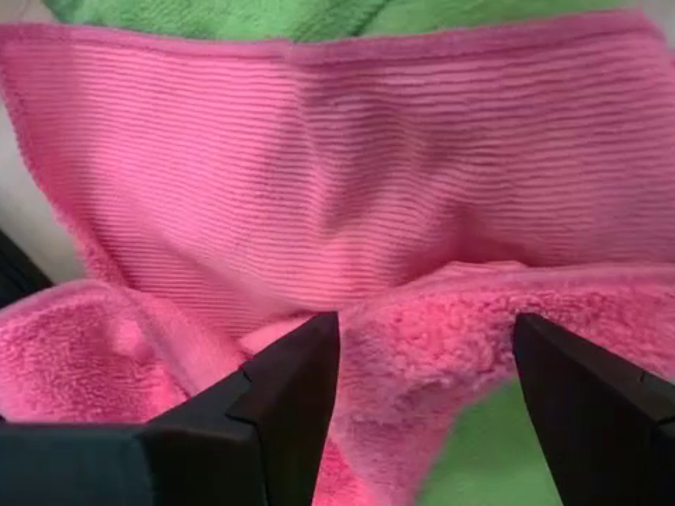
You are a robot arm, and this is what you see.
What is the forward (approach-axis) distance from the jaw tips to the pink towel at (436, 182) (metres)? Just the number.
0.021
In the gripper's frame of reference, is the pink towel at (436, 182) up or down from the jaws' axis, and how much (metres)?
up by 0.033
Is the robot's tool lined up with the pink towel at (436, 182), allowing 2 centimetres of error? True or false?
false
